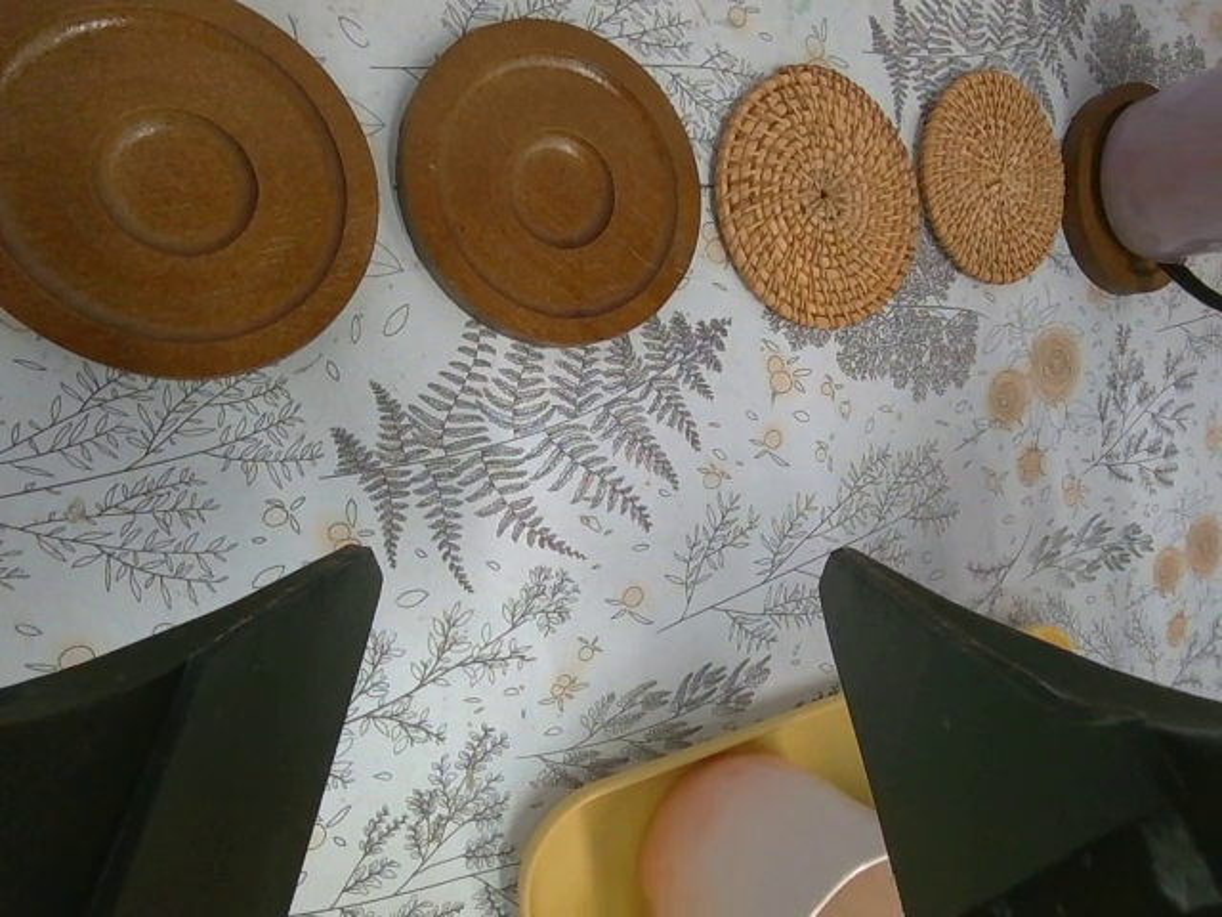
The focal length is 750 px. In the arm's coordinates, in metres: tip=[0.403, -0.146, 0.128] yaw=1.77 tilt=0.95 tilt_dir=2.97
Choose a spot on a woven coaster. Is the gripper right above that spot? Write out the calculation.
Woven coaster: pixel (816, 186)
Spot straight below the gripper: (451, 518)
Gap right in the image ≈ 0.148 m
Gap up in the image ≈ 0.133 m
Image right, in the arm's axes = (cos(yaw), sin(yaw)) = (cos(1.77), sin(1.77)) = (-0.198, 0.980)
Image up, in the arm's axes = (-sin(yaw), cos(yaw)) = (-0.980, -0.198)
Move = gap right × image right + gap up × image up = 0.148 × (-0.198, 0.980) + 0.133 × (-0.980, -0.198) = (-0.160, 0.119) m
Target = tip + move = (0.403, -0.146) + (-0.160, 0.119) = (0.243, -0.027) m
Length of the move = √((-0.160)² + 0.119²) = 0.199 m
Lined up (within 0.02 m)? 0.199 ≥ 0.02, so no
